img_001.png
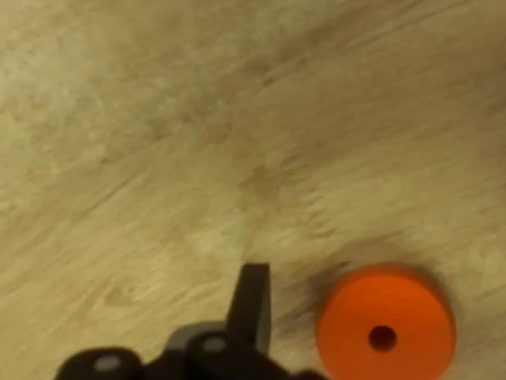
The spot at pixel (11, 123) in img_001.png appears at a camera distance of 18 centimeters.
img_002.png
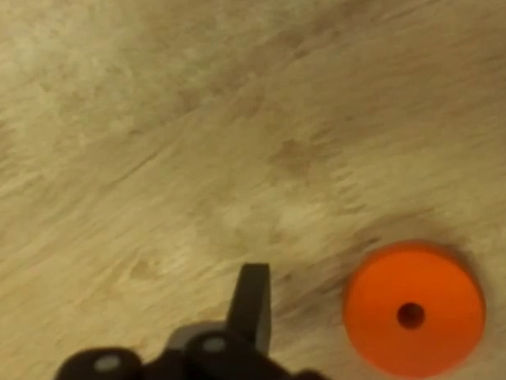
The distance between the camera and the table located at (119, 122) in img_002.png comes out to 17 centimeters.
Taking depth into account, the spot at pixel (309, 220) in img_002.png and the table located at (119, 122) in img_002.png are 6 centimeters apart.
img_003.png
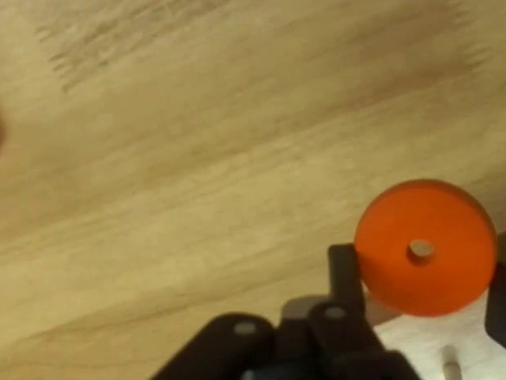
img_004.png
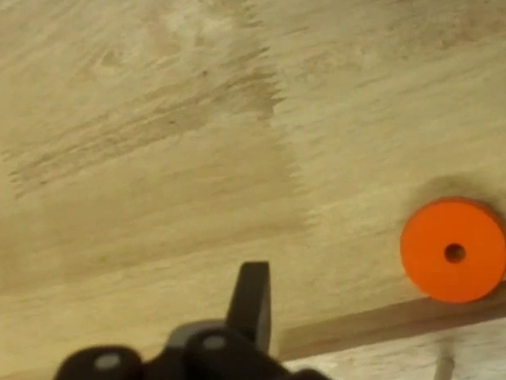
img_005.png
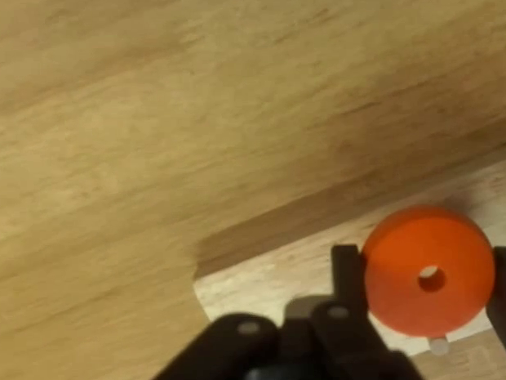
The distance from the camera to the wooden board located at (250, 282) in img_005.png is 20 centimeters.
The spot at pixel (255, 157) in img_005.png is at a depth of 19 centimeters.
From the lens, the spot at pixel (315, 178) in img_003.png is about 21 centimeters away.
